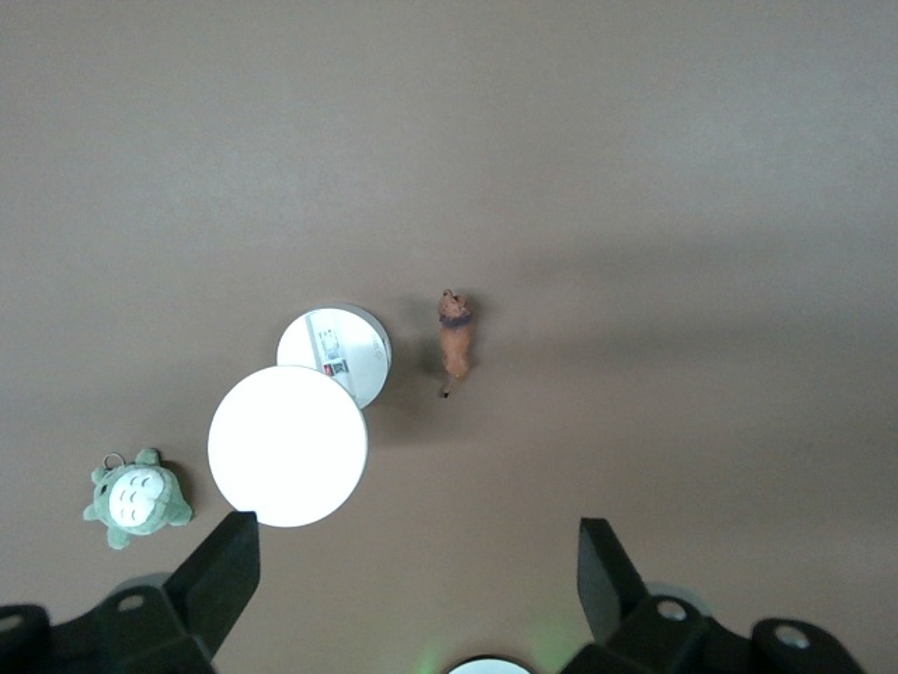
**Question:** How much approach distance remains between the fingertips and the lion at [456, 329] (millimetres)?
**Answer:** 375 mm

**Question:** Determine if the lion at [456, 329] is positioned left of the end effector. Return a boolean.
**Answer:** False

